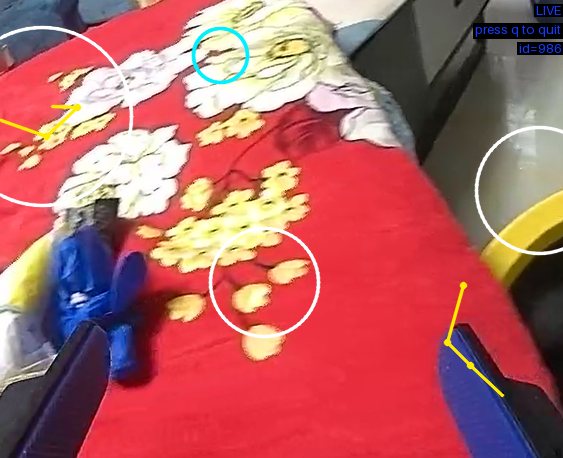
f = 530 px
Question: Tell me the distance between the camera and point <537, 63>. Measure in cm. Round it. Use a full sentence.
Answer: In camera coordinates, point <537, 63> has a depth of 135 cm.

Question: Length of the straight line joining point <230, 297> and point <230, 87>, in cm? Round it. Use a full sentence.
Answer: The real-world distance between point <230, 297> and point <230, 87> is approximately 20 cm.

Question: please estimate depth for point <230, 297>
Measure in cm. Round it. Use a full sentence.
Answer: The estimated depth of point <230, 297> from the camera is 25 cm.

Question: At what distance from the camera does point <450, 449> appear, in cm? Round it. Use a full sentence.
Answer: From the look of it, point <450, 449> is 16 cm from the camera.

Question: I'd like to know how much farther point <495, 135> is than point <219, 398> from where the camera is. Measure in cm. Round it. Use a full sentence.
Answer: Along the optical axis, point <495, 135> is offset behind point <219, 398> by 98 cm.

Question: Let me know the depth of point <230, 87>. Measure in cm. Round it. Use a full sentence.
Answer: Point <230, 87> appears at a camera distance of 39 cm.

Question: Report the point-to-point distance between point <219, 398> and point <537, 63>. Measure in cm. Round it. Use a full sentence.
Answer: distance from point <219, 398> to point <537, 63> is roughly 147 cm

